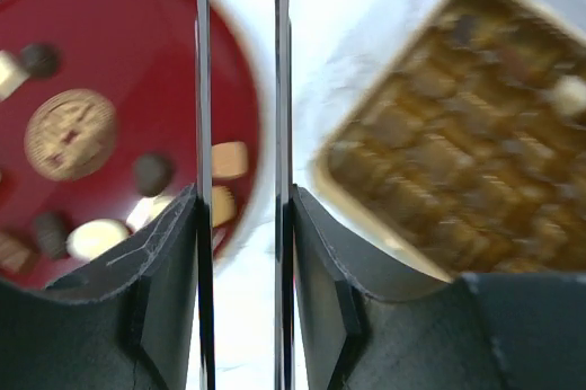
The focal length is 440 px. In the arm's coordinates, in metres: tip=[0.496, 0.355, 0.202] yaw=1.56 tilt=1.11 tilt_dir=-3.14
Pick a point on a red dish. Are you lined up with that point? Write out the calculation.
Red dish: pixel (115, 12)
Spot straight below the gripper: (255, 227)
Gap right in the picture ≈ -0.114 m
Gap up in the picture ≈ 0.174 m
Picture right, in the arm's axes = (cos(yaw), sin(yaw)) = (cos(1.56), sin(1.56)) = (0.011, 1.000)
Picture up, in the arm's axes = (-sin(yaw), cos(yaw)) = (-1.000, 0.011)
Move = gap right * picture right + gap up * picture up = -0.114 * (0.011, 1.000) + 0.174 * (-1.000, 0.011) = (-0.175, -0.112) m
New position = tip + move = (0.496, 0.355) + (-0.175, -0.112) = (0.321, 0.243) m
Distance to move = sqrt((-0.175)^2 + (-0.112)^2) = 0.208 m
Lined up (within 0.02 m)? 0.208 >= 0.02, so no
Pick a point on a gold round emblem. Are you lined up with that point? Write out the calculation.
Gold round emblem: pixel (73, 129)
Spot straight below the gripper: (255, 227)
Gap right in the picture ≈ -0.141 m
Gap up in the picture ≈ 0.075 m
Picture right, in the arm's axes = (cos(yaw), sin(yaw)) = (cos(1.56), sin(1.56)) = (0.011, 1.000)
Picture up, in the arm's axes = (-sin(yaw), cos(yaw)) = (-1.000, 0.011)
Move = gap right * picture right + gap up * picture up = -0.141 * (0.011, 1.000) + 0.075 * (-1.000, 0.011) = (-0.077, -0.140) m
New position = tip + move = (0.496, 0.355) + (-0.077, -0.140) = (0.419, 0.215) m
Distance to move = sqrt((-0.077)^2 + (-0.140)^2) = 0.160 m
Lined up (within 0.02 m)? 0.160 >= 0.02, so no
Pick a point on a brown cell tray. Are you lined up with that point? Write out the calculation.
Brown cell tray: pixel (461, 162)
Spot straight below the gripper: (255, 227)
Gap right in the picture ≈ 0.150 m
Gap up in the picture ≈ 0.044 m
Picture right, in the arm's axes = (cos(yaw), sin(yaw)) = (cos(1.56), sin(1.56)) = (0.011, 1.000)
Picture up, in the arm's axes = (-sin(yaw), cos(yaw)) = (-1.000, 0.011)
Move = gap right * picture right + gap up * picture up = 0.150 * (0.011, 1.000) + 0.044 * (-1.000, 0.011) = (-0.042, 0.150) m
New position = tip + move = (0.496, 0.355) + (-0.042, 0.150) = (0.454, 0.505) m
Distance to move = sqrt((-0.042)^2 + 0.150^2) = 0.156 m
Lined up (within 0.02 m)? 0.156 >= 0.02, so no
